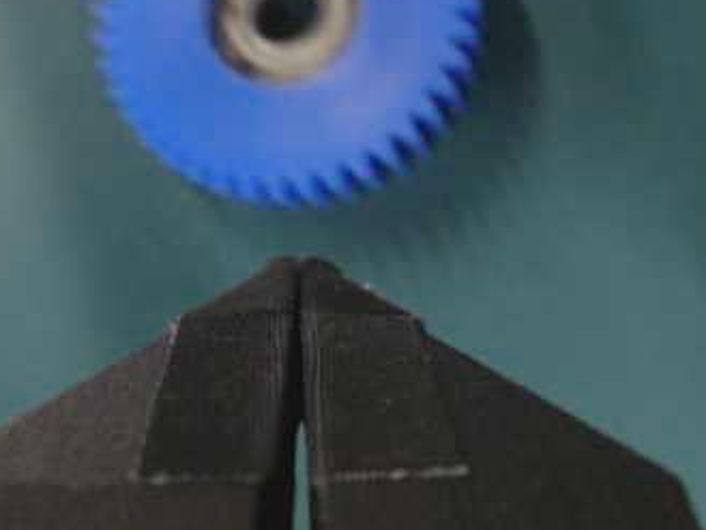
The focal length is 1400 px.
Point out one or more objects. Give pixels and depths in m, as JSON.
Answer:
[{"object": "large gear", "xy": [286, 9], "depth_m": 0.304}]

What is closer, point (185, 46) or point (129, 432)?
point (129, 432)

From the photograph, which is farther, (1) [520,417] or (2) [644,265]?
(2) [644,265]

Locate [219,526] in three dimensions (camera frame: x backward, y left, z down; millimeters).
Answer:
(-95, 9, 18)

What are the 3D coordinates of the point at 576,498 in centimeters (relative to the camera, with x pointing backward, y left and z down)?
(-8.8, -1.4, 1.5)

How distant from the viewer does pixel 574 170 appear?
0.299 m

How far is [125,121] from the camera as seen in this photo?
318mm

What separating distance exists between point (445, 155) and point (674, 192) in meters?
0.049

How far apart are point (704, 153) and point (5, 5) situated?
0.163 metres

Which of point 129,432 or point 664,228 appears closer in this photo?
point 129,432

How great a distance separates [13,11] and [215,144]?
0.069m

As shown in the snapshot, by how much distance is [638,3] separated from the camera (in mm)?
300

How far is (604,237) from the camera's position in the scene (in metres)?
0.296

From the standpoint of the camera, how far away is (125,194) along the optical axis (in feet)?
1.036

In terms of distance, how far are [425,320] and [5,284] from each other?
0.098 m

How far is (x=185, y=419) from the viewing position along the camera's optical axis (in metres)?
0.102

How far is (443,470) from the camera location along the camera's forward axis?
0.093m

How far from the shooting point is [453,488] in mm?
90
